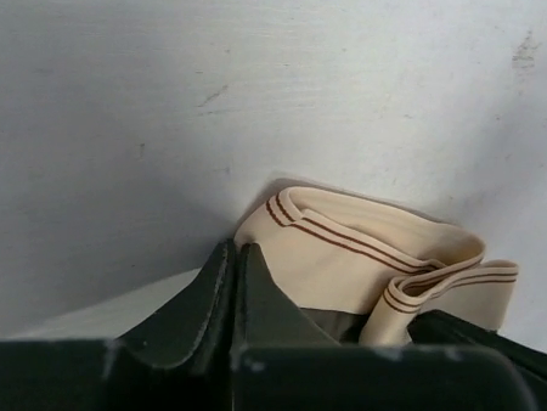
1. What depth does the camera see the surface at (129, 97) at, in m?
0.104 m
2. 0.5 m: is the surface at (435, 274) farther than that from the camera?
No
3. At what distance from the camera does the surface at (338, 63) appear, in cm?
13.2 cm
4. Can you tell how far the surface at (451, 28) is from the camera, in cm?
14.9 cm
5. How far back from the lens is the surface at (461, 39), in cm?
15.5 cm
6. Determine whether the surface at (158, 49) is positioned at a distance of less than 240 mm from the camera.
Yes
